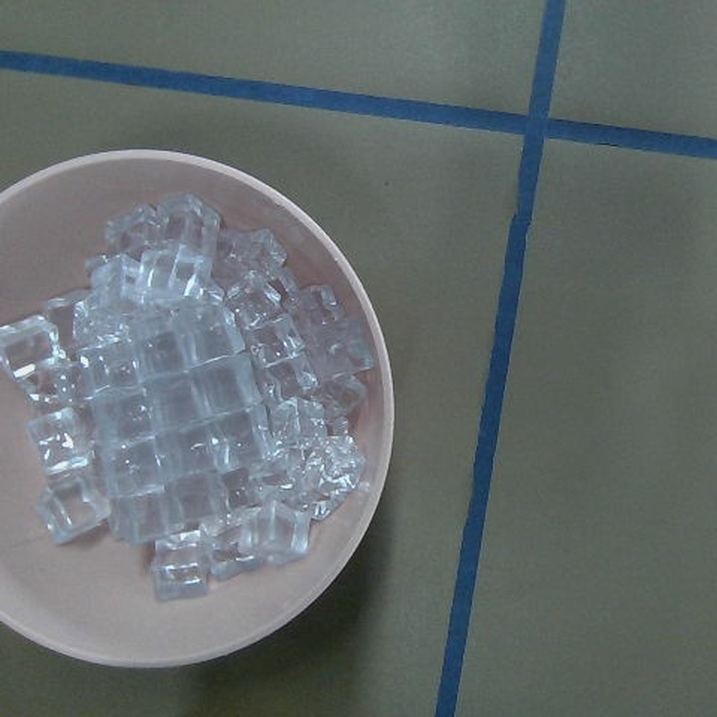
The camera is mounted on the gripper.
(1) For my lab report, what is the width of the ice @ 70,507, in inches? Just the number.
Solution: 1.1
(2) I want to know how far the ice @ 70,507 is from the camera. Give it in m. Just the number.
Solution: 0.324
